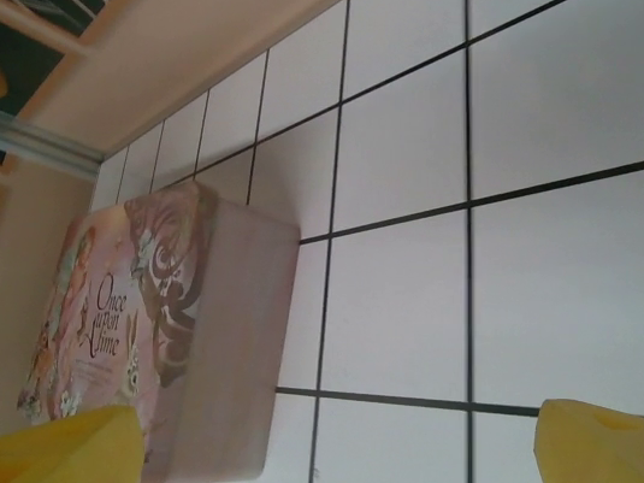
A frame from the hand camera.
point (358, 433) camera depth:
10.1 in.
point (224, 443) z-depth:
10.9 in.
point (320, 471) z-depth:
10.5 in.
which farther point (444, 155) or point (113, 317):
Point (113, 317).
point (113, 317) ↔ point (224, 443) distance:
4.5 in.
estimated depth of point (364, 258):
11.3 in.
spatial distance point (320, 471) to point (444, 155):
7.5 in.
measured depth of point (289, 426):
11.5 in.
